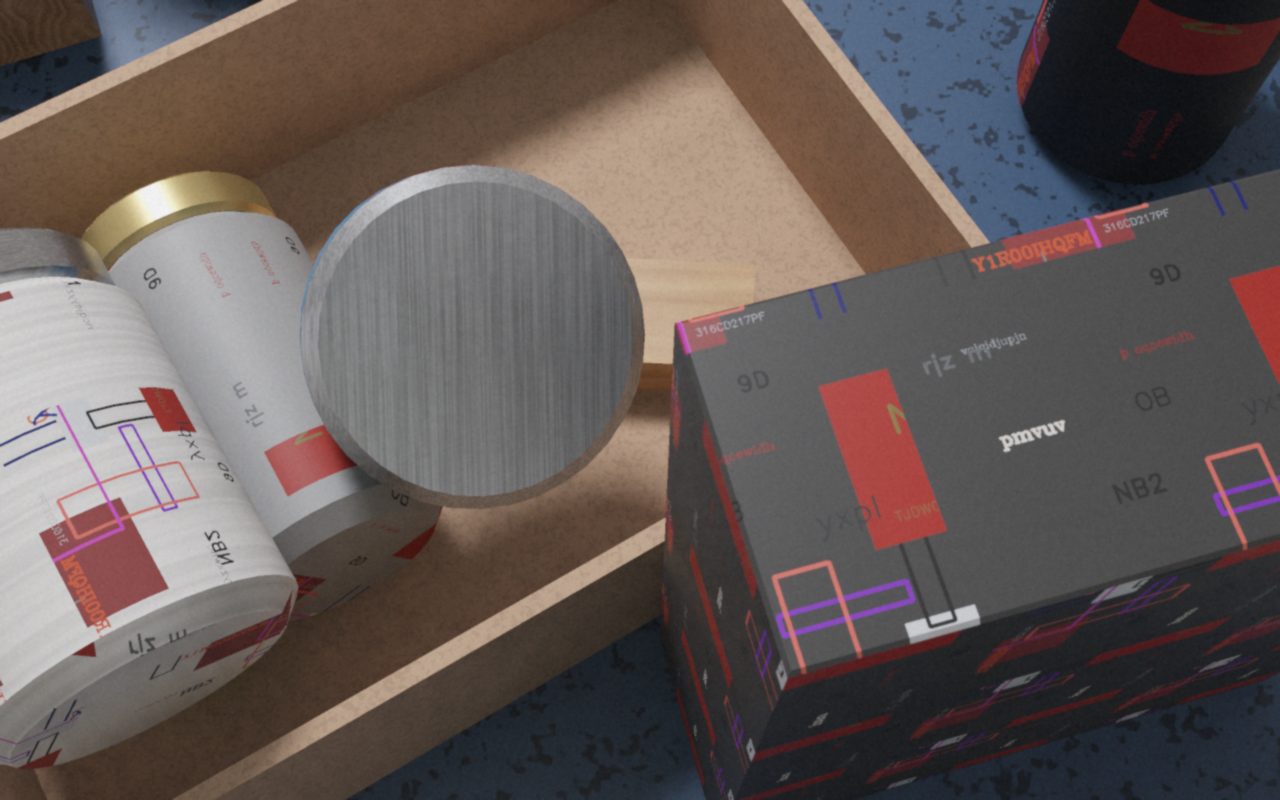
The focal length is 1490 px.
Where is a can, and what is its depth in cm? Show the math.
Location: (472, 336)
Endpoints: (300, 337), (644, 337)
Apparent span = 644 - 300 = 344 px
Real span ~ 8.4 cm
Distance from the camera = focal length * real span / apparent span = 1490 * 8.4 / 344 = 36.4 cm
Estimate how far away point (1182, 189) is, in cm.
49.6
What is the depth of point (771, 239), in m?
0.486
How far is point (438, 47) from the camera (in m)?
0.489
